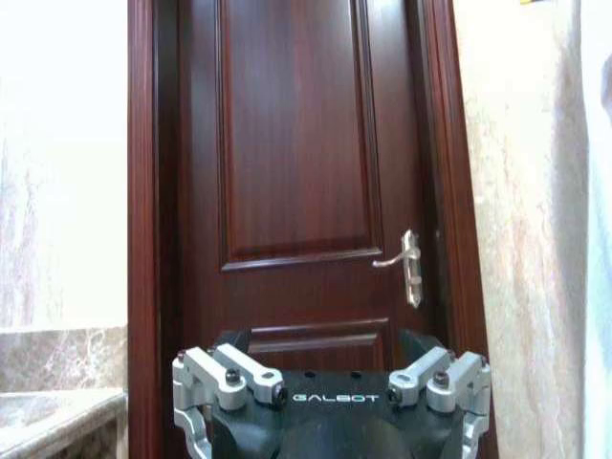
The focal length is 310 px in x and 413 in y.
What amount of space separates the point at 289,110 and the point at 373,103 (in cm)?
23.3

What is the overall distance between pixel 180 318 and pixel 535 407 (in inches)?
33.65

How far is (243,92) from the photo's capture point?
0.899 m

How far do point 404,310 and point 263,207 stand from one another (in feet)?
1.390

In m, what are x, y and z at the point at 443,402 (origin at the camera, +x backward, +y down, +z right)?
(-0.125, 0.051, 0.054)

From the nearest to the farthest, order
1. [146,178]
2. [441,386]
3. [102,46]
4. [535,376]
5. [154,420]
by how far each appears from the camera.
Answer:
[441,386]
[535,376]
[154,420]
[146,178]
[102,46]

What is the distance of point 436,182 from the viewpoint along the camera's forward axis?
0.729 meters

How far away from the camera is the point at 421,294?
779mm

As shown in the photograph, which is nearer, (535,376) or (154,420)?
(535,376)

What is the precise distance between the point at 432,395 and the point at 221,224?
80.1 centimetres

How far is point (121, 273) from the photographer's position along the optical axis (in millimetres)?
800

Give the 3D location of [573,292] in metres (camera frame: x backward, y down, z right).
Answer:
(-0.654, 0.091, 0.559)

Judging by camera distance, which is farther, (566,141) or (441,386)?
(566,141)

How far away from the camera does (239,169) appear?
0.877 meters

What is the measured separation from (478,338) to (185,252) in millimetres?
750

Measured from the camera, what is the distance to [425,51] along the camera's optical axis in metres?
0.755

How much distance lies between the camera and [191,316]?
854 mm

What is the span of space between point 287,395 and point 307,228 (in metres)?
0.707

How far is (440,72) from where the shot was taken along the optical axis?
0.728 meters

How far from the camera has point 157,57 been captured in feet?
2.768

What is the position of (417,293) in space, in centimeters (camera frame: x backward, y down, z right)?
(-77.7, 11.0, 27.1)

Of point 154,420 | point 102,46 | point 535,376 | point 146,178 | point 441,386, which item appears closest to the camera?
point 441,386

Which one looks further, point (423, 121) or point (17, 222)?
point (17, 222)
